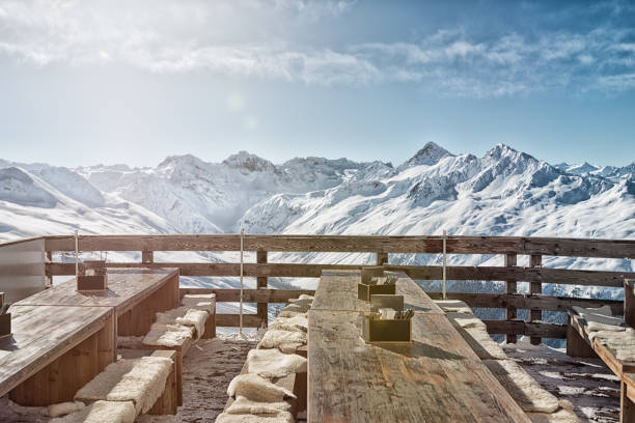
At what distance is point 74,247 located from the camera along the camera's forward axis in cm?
539

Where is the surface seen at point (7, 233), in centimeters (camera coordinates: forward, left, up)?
(3384, 2506, -181)

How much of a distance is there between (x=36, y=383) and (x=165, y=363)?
34.9 inches

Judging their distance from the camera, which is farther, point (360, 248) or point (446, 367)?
point (360, 248)

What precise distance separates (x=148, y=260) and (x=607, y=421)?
5.01m

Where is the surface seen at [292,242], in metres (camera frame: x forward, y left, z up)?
(5.29, 0.32, -0.39)

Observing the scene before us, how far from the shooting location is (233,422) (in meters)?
1.99

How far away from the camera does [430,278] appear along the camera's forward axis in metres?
5.22

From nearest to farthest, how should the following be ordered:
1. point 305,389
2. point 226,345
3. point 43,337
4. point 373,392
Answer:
point 373,392, point 43,337, point 305,389, point 226,345

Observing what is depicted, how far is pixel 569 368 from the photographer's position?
4383mm

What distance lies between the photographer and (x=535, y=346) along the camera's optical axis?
520cm

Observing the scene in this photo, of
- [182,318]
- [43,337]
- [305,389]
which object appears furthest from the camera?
[182,318]

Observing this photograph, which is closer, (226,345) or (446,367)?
(446,367)

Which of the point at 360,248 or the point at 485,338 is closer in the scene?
the point at 485,338

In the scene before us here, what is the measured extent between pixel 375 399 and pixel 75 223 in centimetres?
6544

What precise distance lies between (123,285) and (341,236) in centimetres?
259

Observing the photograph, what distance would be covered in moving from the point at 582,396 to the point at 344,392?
3179mm

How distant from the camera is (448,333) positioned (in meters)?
2.45

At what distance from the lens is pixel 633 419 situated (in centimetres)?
282

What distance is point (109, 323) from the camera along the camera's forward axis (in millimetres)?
3033

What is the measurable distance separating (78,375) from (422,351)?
2.41m

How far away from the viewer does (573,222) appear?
249ft

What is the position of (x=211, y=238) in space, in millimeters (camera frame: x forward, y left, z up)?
(5328, 1355, -350)
